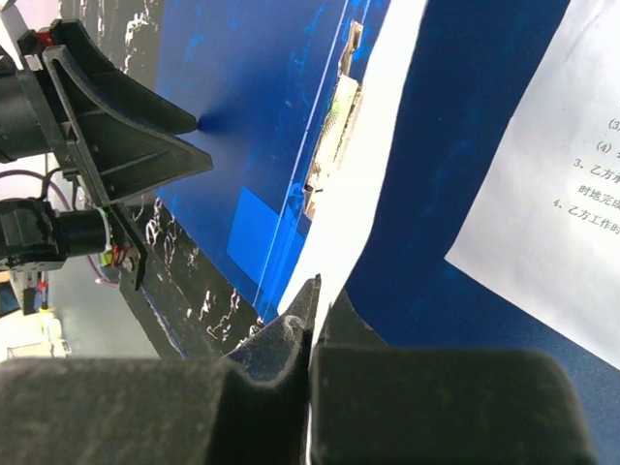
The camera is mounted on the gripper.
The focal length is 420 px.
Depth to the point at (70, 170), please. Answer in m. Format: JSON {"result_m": 0.307}
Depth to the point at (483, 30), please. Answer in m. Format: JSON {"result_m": 0.197}
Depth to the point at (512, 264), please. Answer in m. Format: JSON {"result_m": 0.198}
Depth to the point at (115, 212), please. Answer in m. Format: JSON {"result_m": 0.588}
